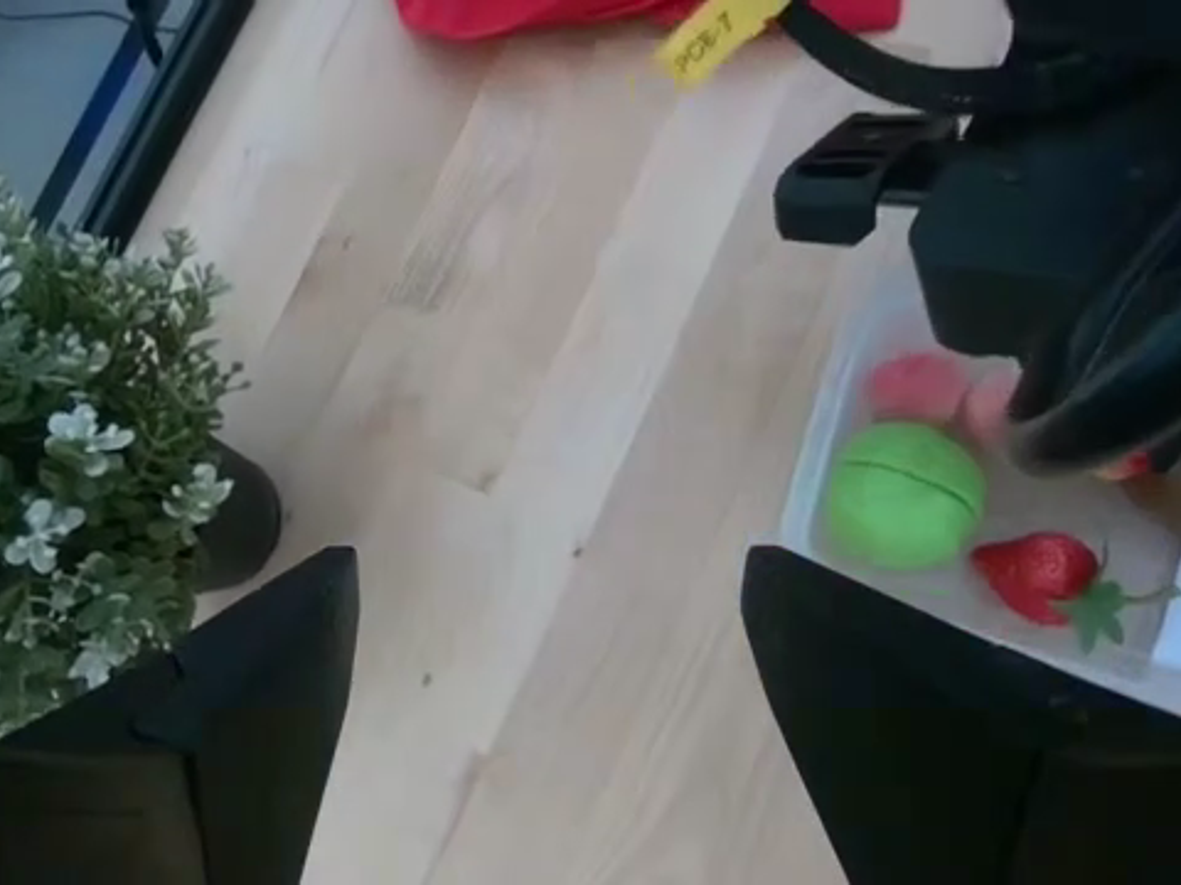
Is the green ball located at (906, 480) less wide than 1 inch? Return JSON.
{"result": false}
Tell me: right or left, which way does the green ball located at (906, 480) have to move to be centred across the width of the photo? Return JSON.
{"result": "left"}
Given the location of the strawberry located at (1037, 566), what camera-frame translation (left/right, up/down, forward/back) would bring the green ball located at (906, 480) to it? Report lengths in inches. Count right and down and forward as positive. Return JSON.
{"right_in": 1.6, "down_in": 1.1, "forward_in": -0.3}
